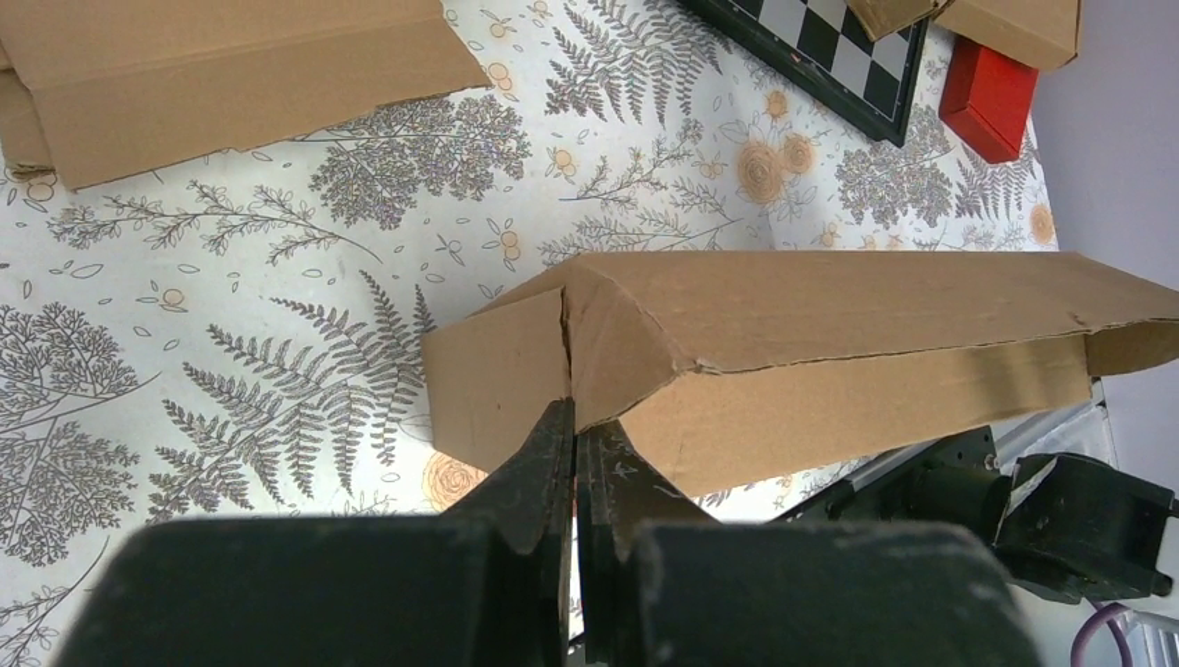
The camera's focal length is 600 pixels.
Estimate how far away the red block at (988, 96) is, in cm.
50.3
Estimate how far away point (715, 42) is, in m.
0.409
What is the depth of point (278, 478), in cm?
28.1
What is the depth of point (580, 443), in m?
0.112
